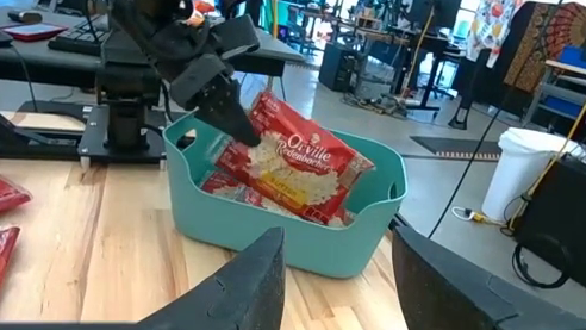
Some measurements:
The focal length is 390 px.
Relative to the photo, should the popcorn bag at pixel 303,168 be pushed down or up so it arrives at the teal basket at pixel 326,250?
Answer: down
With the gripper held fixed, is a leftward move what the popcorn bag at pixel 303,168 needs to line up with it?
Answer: no
